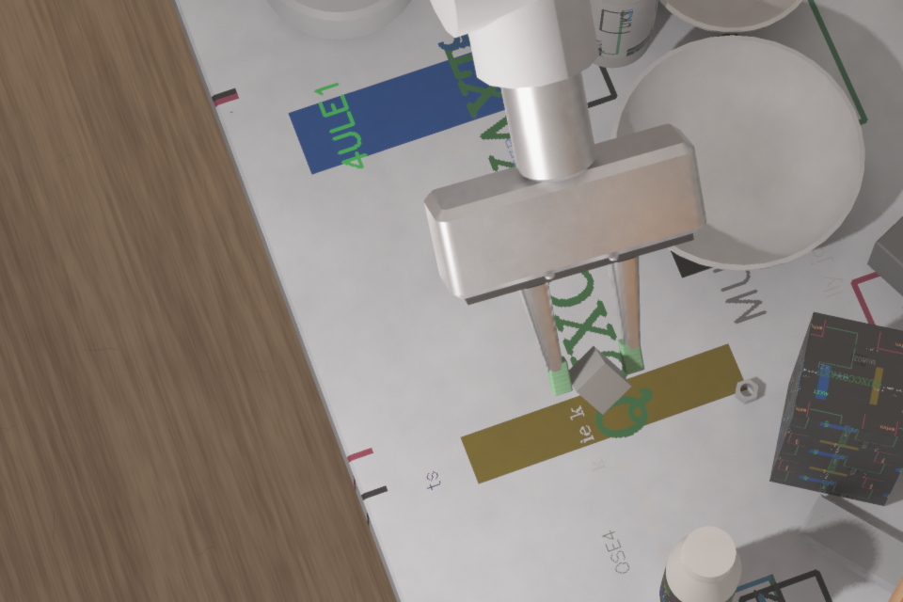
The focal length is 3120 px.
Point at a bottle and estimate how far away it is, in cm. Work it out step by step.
Position in the image: (702, 568)
Edges: (666, 563), (740, 563)
Size in the image = 740 - 666 = 74 px
Real size ≈ 4.2 cm
Depth = focal length * real size / size in the image = 3120 * 4.2 / 74 = 177.1 cm
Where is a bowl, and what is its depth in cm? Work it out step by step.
Position in the image: (754, 146)
Edges: (691, 42), (800, 256)
Size in the image = sqrt((800 - 691)^2 + (256 - 42)^2) = 240 px
Real size ≈ 15.3 cm
Depth = focal length * real size / size in the image = 3120 * 15.3 / 240 = 198.9 cm
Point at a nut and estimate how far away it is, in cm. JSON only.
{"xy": [749, 385], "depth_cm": 191.0}
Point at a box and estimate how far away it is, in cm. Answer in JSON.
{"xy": [844, 412], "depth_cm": 177.4}
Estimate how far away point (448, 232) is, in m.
1.539
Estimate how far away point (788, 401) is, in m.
1.865
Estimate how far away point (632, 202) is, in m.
1.557
